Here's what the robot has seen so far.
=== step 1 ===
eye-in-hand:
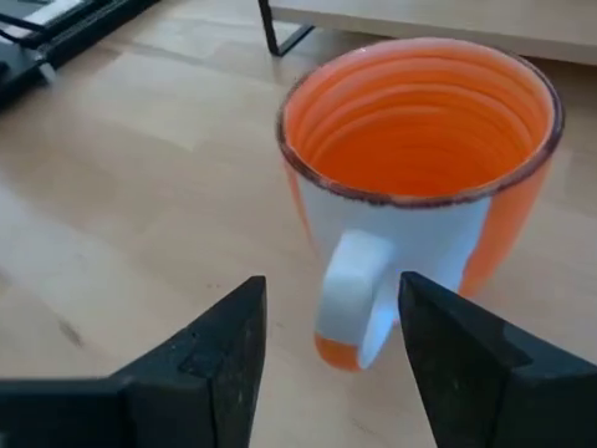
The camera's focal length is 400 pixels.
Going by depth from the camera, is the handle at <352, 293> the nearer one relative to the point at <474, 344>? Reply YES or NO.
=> NO
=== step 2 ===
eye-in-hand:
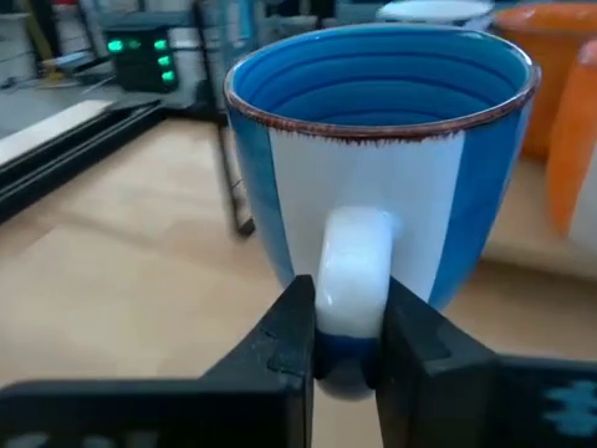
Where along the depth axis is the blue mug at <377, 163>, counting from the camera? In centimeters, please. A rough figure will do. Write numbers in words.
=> nine centimetres
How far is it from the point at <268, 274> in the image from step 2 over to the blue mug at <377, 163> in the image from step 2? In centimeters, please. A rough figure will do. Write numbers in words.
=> twenty-two centimetres
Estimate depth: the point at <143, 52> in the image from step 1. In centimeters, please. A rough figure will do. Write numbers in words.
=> forty-three centimetres
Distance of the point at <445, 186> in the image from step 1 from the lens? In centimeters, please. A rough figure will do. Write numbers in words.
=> eighteen centimetres
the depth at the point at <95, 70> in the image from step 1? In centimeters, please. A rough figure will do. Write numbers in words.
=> forty-two centimetres
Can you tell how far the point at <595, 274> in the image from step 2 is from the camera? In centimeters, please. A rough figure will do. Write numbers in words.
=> twenty-four centimetres
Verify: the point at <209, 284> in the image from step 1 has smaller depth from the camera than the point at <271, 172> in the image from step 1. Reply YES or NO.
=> YES
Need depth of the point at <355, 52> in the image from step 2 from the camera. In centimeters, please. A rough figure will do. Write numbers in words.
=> fifteen centimetres
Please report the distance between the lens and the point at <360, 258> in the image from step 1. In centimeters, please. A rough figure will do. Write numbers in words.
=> twelve centimetres
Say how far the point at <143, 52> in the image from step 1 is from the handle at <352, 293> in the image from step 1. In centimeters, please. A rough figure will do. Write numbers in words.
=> forty-one centimetres
